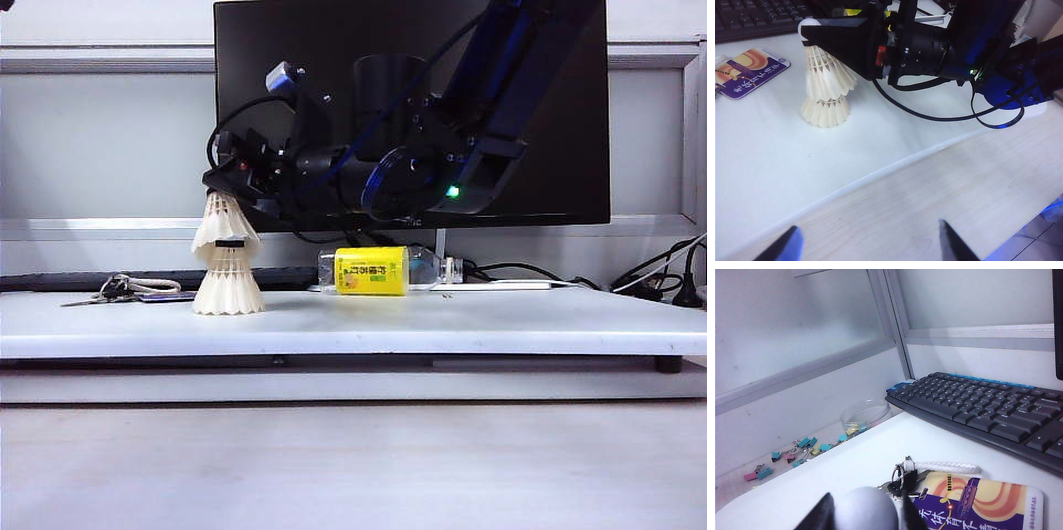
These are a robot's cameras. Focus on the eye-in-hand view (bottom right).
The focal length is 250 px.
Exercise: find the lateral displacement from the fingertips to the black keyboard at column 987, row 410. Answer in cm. It's 13.2 cm right.
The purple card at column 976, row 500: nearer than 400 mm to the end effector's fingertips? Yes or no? yes
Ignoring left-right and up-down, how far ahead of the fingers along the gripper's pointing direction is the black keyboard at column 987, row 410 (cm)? Looks like 21.6 cm.
